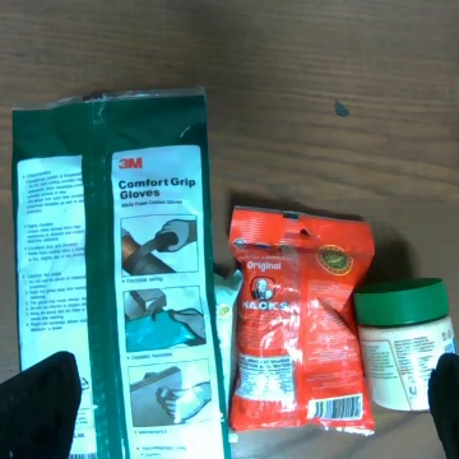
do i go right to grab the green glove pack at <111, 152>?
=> No
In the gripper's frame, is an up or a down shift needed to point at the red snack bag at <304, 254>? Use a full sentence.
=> For pointing at the red snack bag at <304, 254>, the required vertical shift in the end effector's frame is down.
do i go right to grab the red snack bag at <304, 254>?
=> Yes
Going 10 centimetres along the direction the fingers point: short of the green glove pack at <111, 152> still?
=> Yes
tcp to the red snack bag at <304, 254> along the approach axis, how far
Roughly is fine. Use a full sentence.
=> Counting only the direction the gripper points, the red snack bag at <304, 254> is ahead of the jaw tips by 19 centimetres.
